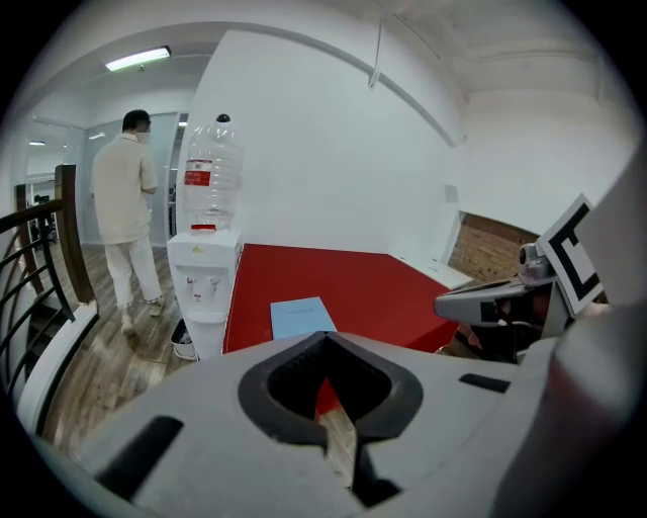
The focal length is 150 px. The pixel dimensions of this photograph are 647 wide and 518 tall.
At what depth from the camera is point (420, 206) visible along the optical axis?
4.228ft

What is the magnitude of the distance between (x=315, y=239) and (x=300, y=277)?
45.2 centimetres

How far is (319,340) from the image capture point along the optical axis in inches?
3.81

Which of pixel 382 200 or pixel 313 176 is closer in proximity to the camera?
pixel 313 176

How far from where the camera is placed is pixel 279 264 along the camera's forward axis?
711mm

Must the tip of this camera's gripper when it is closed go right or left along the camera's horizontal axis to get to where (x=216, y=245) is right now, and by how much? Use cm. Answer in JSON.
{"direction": "left", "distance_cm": 44.7}

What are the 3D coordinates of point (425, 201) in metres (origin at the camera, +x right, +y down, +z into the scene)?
(1.000, -0.564, 1.291)

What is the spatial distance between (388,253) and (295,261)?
0.94m

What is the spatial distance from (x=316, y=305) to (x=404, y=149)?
1.35m

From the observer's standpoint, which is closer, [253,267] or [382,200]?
[253,267]

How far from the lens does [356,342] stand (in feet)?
0.30

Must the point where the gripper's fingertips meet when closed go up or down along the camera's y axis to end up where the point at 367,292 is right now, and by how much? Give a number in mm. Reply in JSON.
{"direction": "down", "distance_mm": 90}

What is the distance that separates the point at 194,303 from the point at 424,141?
2064 mm

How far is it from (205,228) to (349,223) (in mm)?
876

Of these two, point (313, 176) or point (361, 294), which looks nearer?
point (361, 294)

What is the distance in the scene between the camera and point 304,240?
1001 millimetres

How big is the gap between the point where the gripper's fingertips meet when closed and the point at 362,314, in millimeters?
415

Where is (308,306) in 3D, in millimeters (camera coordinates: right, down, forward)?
(-46, 147, 464)

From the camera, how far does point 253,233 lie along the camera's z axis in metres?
0.86

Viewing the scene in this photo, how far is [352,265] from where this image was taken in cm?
88.9

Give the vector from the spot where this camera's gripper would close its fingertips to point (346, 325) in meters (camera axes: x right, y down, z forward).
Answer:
(0.058, 0.141, 0.313)

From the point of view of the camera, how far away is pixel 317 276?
67.7 centimetres

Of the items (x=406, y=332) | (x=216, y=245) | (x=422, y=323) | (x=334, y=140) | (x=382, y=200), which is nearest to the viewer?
(x=406, y=332)

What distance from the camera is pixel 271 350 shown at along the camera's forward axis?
0.08 metres

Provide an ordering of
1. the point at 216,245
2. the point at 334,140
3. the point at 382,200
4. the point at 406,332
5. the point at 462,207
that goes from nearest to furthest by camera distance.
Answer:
1. the point at 406,332
2. the point at 216,245
3. the point at 334,140
4. the point at 382,200
5. the point at 462,207

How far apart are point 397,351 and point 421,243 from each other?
1.76m

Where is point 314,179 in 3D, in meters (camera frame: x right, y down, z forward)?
(-0.053, -0.486, 0.870)
